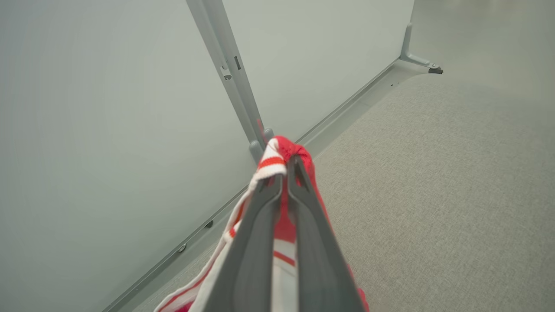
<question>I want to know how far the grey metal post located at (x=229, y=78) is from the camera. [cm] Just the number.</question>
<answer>52.8</answer>
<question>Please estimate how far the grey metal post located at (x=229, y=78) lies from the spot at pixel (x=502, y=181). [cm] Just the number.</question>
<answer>57.0</answer>
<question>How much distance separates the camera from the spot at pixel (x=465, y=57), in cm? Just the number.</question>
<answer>123.4</answer>
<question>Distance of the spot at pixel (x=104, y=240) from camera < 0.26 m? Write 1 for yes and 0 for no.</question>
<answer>0</answer>
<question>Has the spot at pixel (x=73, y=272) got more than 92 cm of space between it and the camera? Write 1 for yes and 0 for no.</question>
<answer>0</answer>
